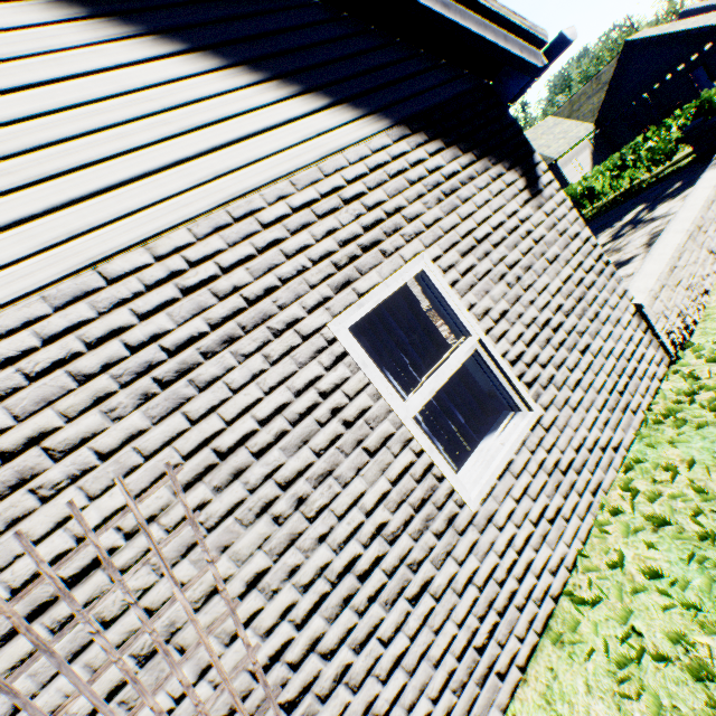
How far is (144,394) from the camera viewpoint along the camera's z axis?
179 cm

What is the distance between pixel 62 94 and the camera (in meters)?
1.92

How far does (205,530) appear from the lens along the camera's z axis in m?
1.77

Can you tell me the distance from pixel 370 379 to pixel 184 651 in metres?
1.63

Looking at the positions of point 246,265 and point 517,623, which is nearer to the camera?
point 246,265

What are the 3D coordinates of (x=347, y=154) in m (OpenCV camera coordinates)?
(-0.08, -1.50, 2.64)

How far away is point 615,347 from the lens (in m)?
3.53

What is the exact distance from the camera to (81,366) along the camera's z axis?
1.70 metres

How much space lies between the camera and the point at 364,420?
2.25 metres

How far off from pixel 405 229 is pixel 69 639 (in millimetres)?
2922

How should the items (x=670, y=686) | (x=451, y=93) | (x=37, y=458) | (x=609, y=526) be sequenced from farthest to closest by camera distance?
(x=451, y=93)
(x=609, y=526)
(x=670, y=686)
(x=37, y=458)

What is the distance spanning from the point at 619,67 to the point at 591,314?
145 ft

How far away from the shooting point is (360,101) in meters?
2.81

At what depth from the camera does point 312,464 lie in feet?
6.74

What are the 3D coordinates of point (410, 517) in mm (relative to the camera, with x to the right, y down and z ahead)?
(325, 996, 2236)

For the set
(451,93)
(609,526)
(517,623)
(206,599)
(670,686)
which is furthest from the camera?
(451,93)

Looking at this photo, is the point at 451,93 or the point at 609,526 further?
the point at 451,93

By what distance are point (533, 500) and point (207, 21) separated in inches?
159

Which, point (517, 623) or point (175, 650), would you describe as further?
point (517, 623)

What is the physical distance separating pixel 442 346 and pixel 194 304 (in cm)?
200

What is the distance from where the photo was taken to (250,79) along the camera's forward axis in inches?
95.7

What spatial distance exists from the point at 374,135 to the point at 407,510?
275 cm

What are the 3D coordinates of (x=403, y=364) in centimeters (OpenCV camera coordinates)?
(36, 5, 288)
